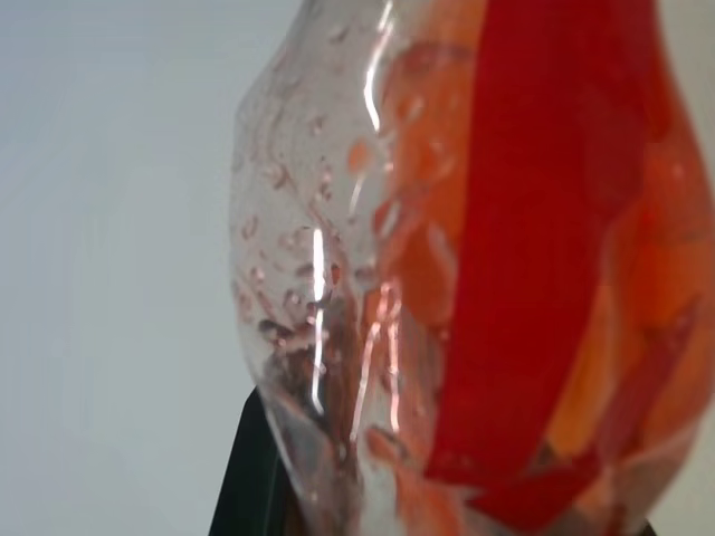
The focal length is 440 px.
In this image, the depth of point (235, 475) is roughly 0.07 metres.
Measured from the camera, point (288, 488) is 0.06 metres away.
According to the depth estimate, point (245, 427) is 0.07 metres from the camera.
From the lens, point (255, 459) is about 0.07 metres away.
